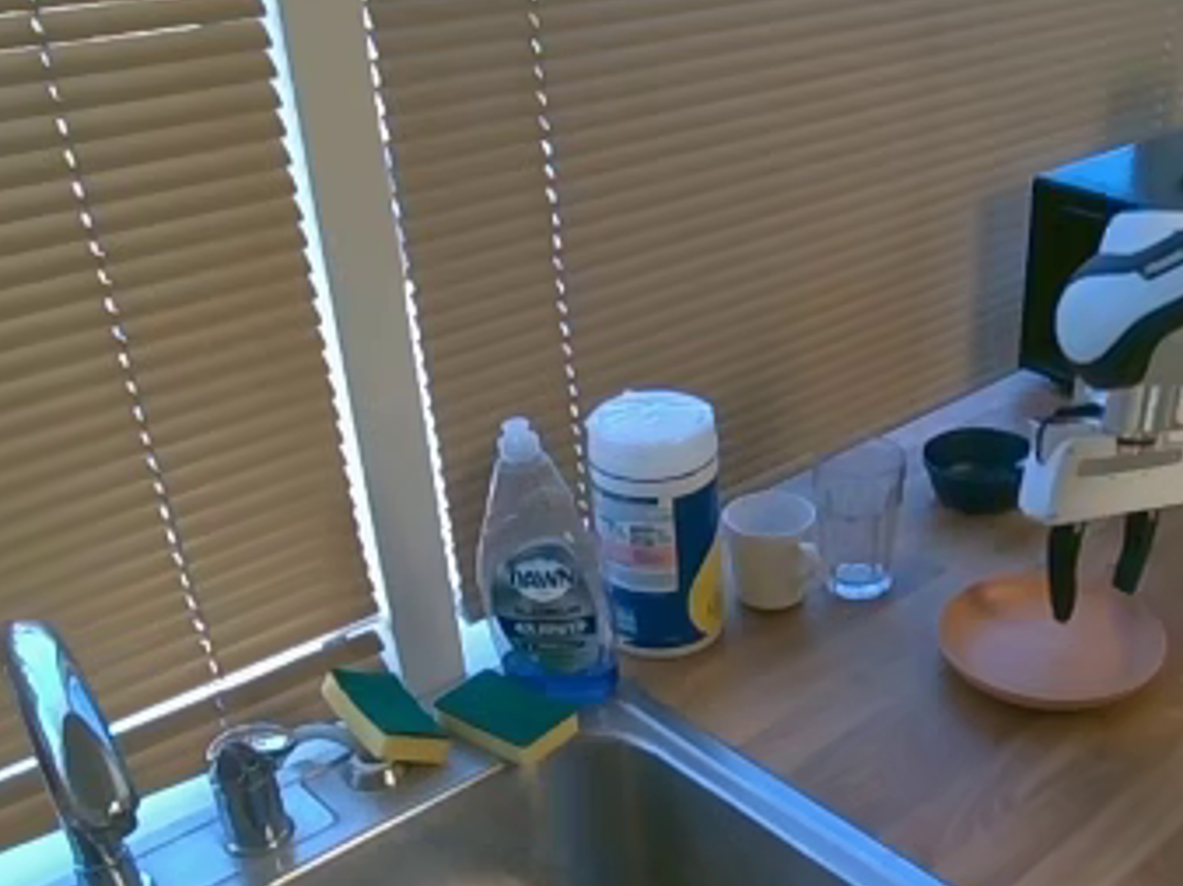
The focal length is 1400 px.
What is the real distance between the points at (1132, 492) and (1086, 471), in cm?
6.4
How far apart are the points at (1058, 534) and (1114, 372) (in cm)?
19.8
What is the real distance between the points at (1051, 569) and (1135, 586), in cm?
10.2
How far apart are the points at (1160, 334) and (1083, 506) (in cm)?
21.5
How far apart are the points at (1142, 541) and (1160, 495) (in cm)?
4.4
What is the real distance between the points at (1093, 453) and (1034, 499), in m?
0.063
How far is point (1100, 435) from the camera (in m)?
1.146
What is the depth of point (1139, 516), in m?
1.231
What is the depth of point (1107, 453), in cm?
116.1
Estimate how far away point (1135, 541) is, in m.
1.238
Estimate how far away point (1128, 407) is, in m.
1.135
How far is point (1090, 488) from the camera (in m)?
1.157
